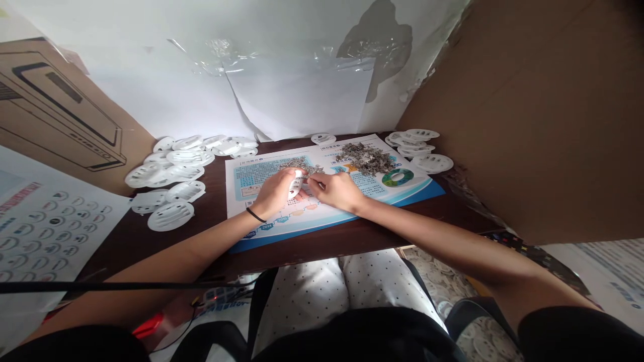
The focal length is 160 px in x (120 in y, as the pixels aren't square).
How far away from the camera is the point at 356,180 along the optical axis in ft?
1.162

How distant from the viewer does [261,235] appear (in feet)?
0.882

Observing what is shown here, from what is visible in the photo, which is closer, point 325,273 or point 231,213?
point 231,213

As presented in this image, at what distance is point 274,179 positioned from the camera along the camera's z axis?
0.852 ft

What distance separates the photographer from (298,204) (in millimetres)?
309

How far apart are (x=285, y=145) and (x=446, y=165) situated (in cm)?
40.7

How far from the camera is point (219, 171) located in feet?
1.243

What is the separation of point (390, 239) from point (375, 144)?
1.047 feet

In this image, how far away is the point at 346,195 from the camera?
10.09 inches

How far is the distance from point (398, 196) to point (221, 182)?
1.236 ft

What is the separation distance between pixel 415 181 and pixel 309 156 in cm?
25.5

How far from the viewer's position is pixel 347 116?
1.399ft

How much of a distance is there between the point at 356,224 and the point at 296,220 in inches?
4.18

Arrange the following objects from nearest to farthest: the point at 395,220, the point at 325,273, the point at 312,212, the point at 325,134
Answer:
the point at 395,220
the point at 312,212
the point at 325,273
the point at 325,134

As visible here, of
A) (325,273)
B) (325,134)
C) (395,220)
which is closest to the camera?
(395,220)

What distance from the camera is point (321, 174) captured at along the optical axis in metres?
0.276

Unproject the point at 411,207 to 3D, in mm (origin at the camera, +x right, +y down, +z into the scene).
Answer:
(170, 66, 305)

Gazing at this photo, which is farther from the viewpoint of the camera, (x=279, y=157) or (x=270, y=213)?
(x=279, y=157)

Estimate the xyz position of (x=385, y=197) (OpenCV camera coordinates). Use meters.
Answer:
(0.126, 0.041, 0.315)

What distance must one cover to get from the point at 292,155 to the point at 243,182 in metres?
0.148

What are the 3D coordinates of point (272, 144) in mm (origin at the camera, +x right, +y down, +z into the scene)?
(-140, -142, 462)

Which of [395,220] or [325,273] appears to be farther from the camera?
[325,273]

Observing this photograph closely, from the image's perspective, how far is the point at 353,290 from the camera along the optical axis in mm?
383
